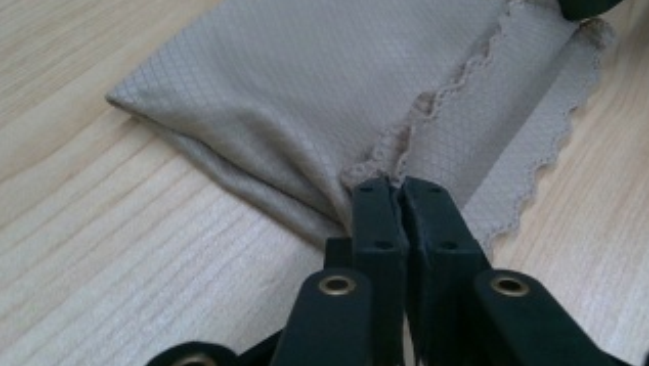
I'm trying to tell which is farther from the camera, the spot at pixel <363, 203> or the spot at pixel <5, 15>. Reply in plain English. -> Looks like the spot at pixel <5, 15>.
How far is the spot at pixel <254, 193> from where the picture was taken? (Unit: inches) A rough figure will do. Reply in plain English. -> Approximately 5 inches.
Please tell me the depth of the spot at pixel <574, 217> as seen from the camera. (Unit: inches) A rough figure will do. Reply in plain English. -> It's 5 inches away.
The spot at pixel <398, 240> is less than 2 inches from camera, true? -> no
I want to know how far the spot at pixel <463, 80> is from the spot at pixel <363, 203>. (Unit: inches) A rough figure will do. Reply in plain English. -> Estimated: 2 inches.
Please tell me whether the spot at pixel <463, 80> or the spot at pixel <48, 101> is farther from the camera. Reply in plain English. -> The spot at pixel <48, 101>, it's more distant.
How far would I have to move to get from the spot at pixel <5, 15> to the spot at pixel <398, 240> in a straight line? (Unit: inches) A rough figure will do. Reply in plain English. -> About 7 inches apart.
